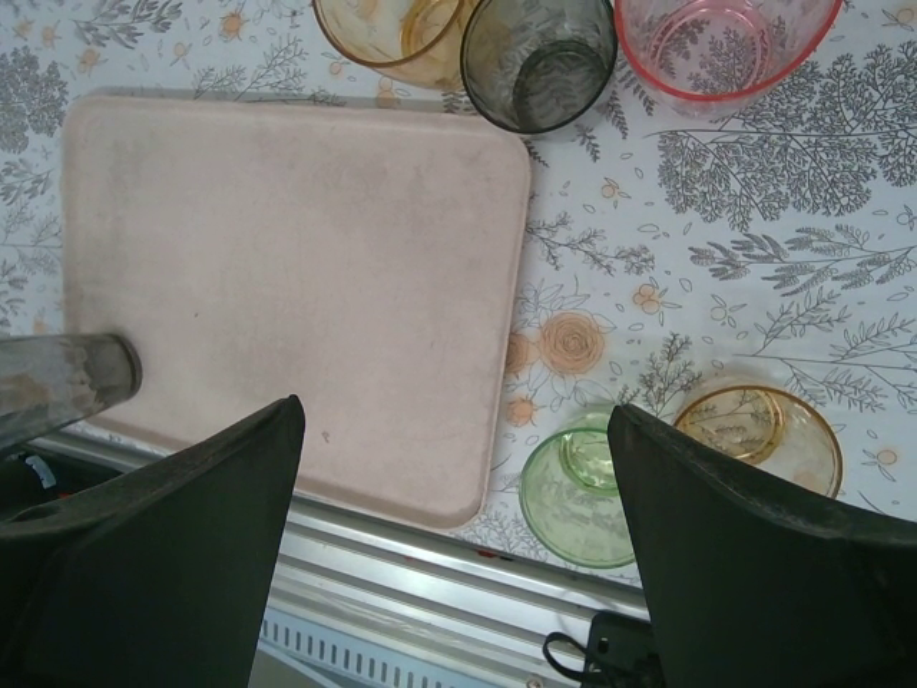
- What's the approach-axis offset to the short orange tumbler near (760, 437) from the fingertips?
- approx. 0.083m
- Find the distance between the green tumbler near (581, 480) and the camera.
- approx. 0.355m
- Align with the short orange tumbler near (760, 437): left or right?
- right
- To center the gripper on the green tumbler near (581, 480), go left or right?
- right
